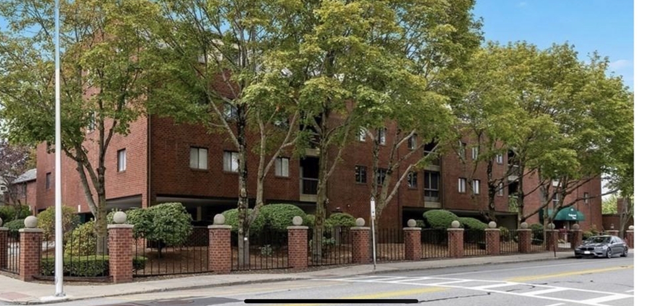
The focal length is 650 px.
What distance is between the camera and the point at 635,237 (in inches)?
47.7

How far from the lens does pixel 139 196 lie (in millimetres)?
29811

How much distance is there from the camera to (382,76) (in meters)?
20.8

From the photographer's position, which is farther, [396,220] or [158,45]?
[396,220]

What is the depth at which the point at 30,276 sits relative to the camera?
62.8 ft

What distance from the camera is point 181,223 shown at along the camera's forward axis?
22.5m

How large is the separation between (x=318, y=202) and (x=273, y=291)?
952 cm

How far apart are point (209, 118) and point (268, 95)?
5.24 metres

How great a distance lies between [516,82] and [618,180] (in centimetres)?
1060

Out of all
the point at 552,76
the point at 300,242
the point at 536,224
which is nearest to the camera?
the point at 300,242

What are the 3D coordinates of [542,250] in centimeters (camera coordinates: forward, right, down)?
(4045, 1316, 610)

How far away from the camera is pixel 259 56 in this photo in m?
21.7

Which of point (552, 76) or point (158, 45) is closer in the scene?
point (158, 45)

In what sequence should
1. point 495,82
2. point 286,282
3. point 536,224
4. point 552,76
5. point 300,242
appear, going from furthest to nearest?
1. point 536,224
2. point 552,76
3. point 495,82
4. point 300,242
5. point 286,282

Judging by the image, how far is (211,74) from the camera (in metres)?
23.4

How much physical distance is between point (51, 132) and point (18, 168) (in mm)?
28438

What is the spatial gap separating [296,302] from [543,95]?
32.8m

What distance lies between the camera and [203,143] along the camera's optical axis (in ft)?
102

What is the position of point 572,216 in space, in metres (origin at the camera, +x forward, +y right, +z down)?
(56.87, 21.17, 5.61)

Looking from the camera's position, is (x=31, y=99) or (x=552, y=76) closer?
(x=31, y=99)

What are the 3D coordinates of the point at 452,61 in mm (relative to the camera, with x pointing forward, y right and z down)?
(25638, 4797, -3631)

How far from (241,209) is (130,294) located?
6.84 metres

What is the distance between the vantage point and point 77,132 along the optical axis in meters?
20.6
